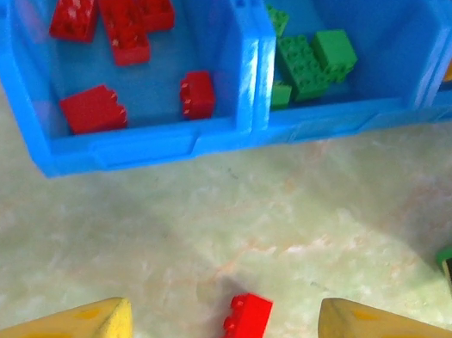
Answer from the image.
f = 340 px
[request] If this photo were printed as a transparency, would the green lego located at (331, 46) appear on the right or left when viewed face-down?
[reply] left
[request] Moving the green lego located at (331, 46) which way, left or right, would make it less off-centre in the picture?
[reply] left
